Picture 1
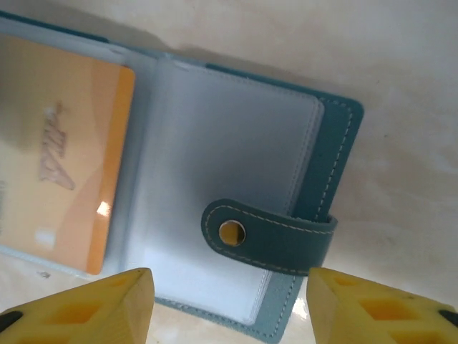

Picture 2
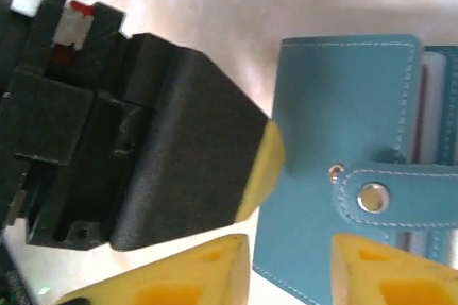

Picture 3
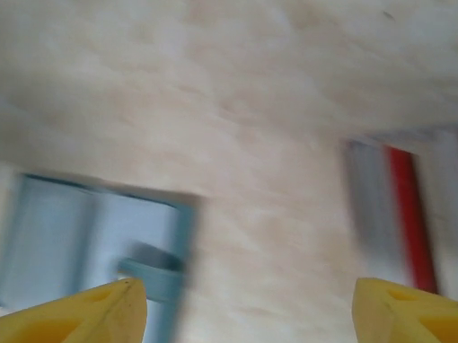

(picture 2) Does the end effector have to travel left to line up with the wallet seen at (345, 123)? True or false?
false
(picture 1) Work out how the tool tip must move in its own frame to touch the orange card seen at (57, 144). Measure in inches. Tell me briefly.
2.6 in left, 1.4 in up and 1.3 in forward in the gripper frame.
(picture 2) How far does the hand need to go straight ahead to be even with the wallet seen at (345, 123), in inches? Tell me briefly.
I'd say 2.6 in.
